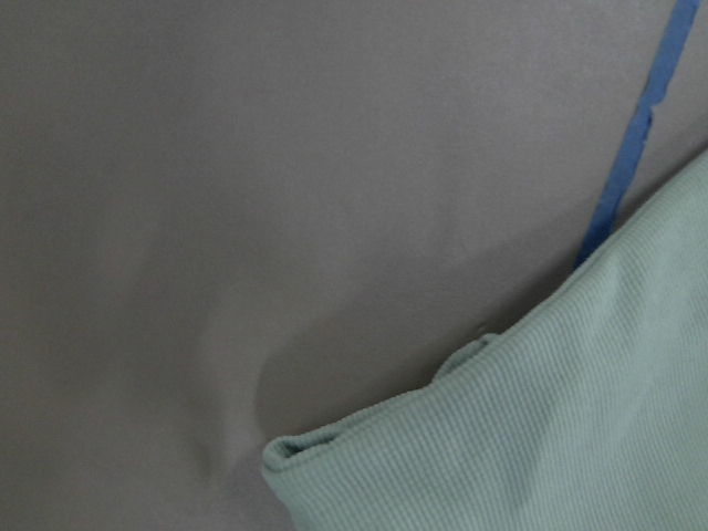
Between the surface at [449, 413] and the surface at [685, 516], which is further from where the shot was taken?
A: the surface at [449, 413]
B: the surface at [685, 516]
B
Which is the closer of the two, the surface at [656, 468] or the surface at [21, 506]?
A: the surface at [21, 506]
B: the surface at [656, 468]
A
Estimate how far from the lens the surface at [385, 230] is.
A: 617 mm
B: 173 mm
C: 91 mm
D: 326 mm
B
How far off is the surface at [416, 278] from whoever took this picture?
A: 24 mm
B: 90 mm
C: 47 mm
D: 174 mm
D
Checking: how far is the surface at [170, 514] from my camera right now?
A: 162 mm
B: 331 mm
A
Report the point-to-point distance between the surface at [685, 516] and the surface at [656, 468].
23 mm.
